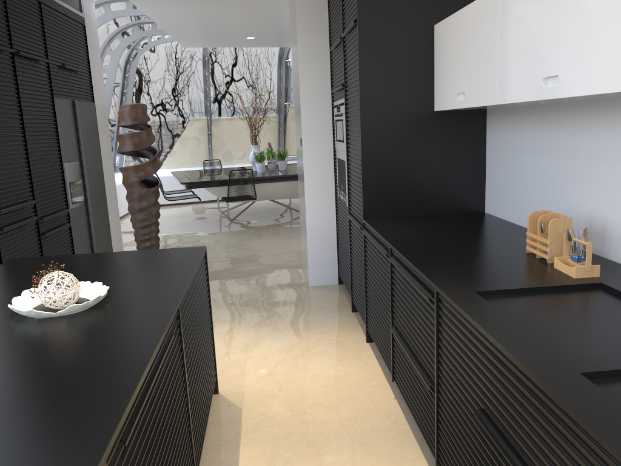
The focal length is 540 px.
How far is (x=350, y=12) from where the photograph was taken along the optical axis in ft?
11.5

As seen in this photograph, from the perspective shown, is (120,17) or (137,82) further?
(137,82)

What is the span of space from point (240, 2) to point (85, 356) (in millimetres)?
5586

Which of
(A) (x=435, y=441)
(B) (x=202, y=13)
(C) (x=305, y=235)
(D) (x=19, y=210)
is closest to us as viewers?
(A) (x=435, y=441)

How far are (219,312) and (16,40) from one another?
2.53 m

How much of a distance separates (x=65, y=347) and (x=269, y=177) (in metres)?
6.61

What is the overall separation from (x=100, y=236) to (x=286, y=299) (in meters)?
2.13

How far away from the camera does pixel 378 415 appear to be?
8.99 feet

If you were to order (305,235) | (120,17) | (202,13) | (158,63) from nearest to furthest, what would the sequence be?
(305,235), (202,13), (120,17), (158,63)

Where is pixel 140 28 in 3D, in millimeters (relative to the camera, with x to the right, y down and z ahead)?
(-2893, -3471, 9148)

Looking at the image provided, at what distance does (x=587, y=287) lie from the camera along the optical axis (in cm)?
196

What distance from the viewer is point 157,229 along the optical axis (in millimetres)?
6792

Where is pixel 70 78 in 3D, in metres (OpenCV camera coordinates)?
(-2.19, -1.40, 4.89)

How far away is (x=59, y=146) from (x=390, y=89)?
2900mm

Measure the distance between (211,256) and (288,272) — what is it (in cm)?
127

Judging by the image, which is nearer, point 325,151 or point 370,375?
point 370,375

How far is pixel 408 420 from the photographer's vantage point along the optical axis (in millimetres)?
2684

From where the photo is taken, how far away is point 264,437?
2.59 meters

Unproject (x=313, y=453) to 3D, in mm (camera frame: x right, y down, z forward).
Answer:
(15, 1005, 2452)

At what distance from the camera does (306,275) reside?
538cm

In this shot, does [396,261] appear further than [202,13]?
No

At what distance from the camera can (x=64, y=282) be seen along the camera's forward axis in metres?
1.92

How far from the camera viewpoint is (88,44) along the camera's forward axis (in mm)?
5447
